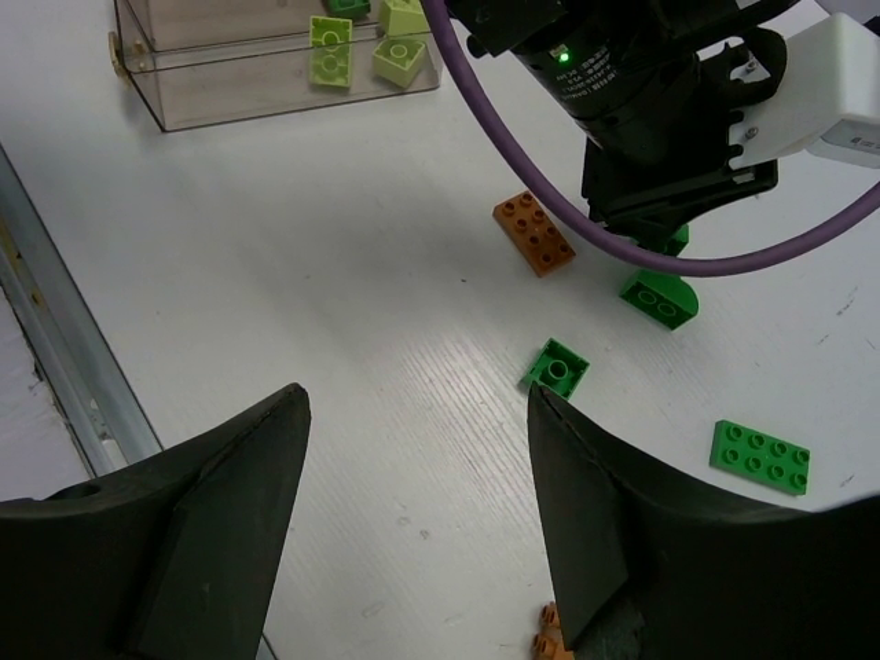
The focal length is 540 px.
(1) Moving the green lego at (750, 454) the greatest distance sideways to touch a side border, which border, left or right, would it touch?
a. right b. left
Solution: b
(2) Which side of the green lego at (750, 454) needs a block so the small green brick at (557, 367) can't slide sideways into it, right or left, from the camera's view?
a. left b. right
Solution: a
